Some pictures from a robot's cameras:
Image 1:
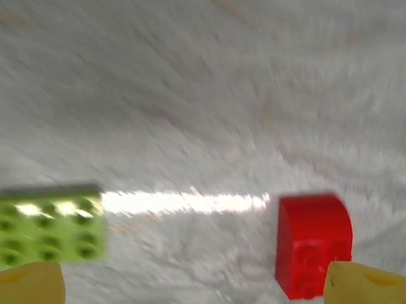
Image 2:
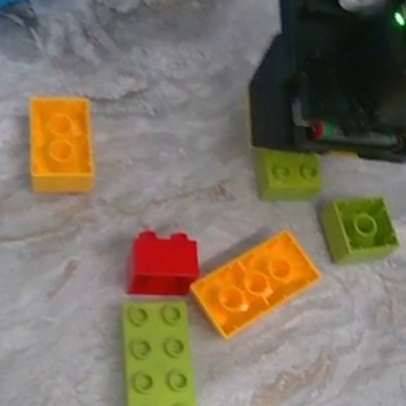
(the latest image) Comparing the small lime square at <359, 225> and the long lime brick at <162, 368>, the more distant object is the small lime square.
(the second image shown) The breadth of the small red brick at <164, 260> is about 3.4 cm.
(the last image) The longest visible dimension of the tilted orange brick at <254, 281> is 6.3 cm.
